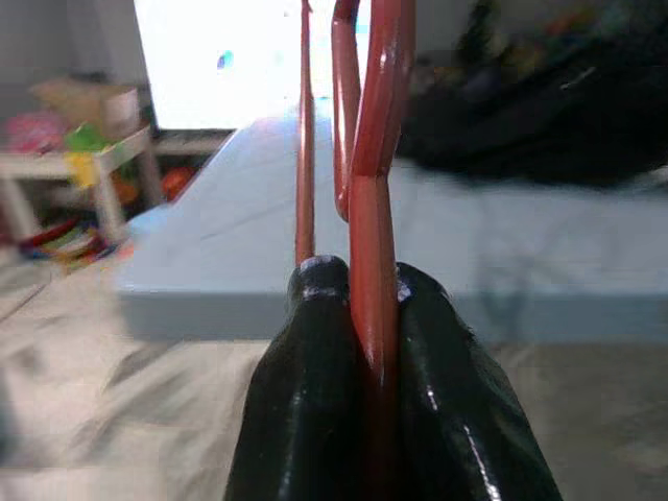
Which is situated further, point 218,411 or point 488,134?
point 218,411

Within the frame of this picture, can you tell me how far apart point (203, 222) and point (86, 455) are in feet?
2.922

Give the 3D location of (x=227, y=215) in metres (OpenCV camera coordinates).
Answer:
(-0.101, -0.031, 0.390)

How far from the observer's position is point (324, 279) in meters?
0.081

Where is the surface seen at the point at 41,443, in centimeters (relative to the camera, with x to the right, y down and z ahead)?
(-69.3, 45.1, 99.4)

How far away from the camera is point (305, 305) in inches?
2.85

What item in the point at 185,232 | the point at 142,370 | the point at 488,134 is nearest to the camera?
the point at 185,232

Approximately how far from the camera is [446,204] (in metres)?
0.412

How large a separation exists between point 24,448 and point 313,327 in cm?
124.6

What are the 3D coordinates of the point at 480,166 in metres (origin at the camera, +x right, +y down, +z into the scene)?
(0.150, -0.088, 0.448)

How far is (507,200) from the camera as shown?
16.69 inches

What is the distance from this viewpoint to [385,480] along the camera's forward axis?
0.062 meters

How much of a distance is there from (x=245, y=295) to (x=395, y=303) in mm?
223

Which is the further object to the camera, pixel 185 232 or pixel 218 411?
pixel 218 411

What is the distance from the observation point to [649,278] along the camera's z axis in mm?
306

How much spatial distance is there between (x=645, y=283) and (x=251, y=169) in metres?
0.400

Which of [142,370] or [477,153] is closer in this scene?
[477,153]

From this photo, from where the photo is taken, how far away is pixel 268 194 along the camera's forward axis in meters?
0.436

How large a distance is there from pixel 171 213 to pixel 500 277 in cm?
28.8

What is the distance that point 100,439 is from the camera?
39.40 inches

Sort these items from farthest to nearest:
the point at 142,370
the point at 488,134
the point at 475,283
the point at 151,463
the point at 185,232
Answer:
the point at 142,370 → the point at 151,463 → the point at 488,134 → the point at 185,232 → the point at 475,283

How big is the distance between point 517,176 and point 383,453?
1.455ft

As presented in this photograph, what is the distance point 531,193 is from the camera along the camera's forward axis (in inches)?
17.46
